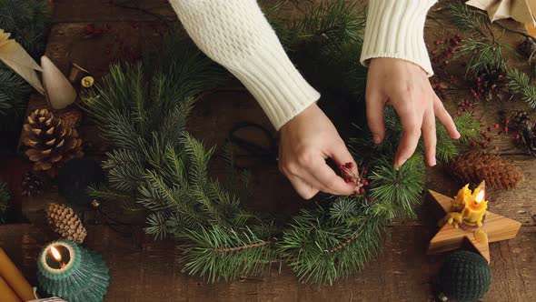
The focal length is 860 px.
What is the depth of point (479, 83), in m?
1.383
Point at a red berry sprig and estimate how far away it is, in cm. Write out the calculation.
Pixel: (355, 178)
Opposite edges: (343, 165), (372, 199)
Apparent span = √((372 − 343)² + (199 − 165)²) = 45 px
True span ≈ 6.2 cm
Depth = focal length × true span ÷ apparent span = 860 × 6.2 ÷ 45 = 118.5 cm
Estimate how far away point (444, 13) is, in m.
1.440
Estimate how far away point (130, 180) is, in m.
1.232
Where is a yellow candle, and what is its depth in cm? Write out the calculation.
Pixel: (475, 208)
Opposite edges: (471, 224), (479, 188)
Apparent span = √((479 − 471)² + (224 − 188)²) = 37 px
True span ≈ 5.2 cm
Depth = focal length × true span ÷ apparent span = 860 × 5.2 ÷ 37 = 120.9 cm
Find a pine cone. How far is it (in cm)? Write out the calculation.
Pixel: (484, 170)
Opposite edges: (446, 165), (522, 176)
Apparent span = √((522 − 446)² + (176 − 165)²) = 77 px
True span ≈ 11.8 cm
Depth = focal length × true span ÷ apparent span = 860 × 11.8 ÷ 77 = 131.8 cm
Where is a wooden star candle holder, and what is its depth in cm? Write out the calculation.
Pixel: (469, 229)
Opposite edges: (441, 226), (517, 232)
Apparent span = √((517 − 441)² + (232 − 226)²) = 76 px
True span ≈ 11.2 cm
Depth = focal length × true span ÷ apparent span = 860 × 11.2 ÷ 76 = 126.7 cm
